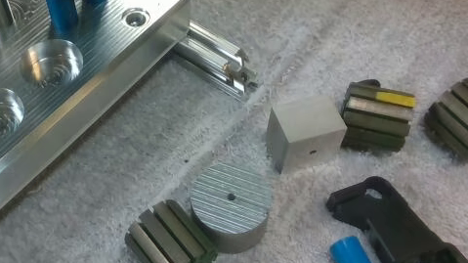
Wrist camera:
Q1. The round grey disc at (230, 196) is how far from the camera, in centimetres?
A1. 35.0 cm

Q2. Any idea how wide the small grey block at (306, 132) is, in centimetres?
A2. 5.0 cm

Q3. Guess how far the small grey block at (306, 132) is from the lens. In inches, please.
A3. 14.3 in

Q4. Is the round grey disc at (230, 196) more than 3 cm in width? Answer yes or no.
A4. yes

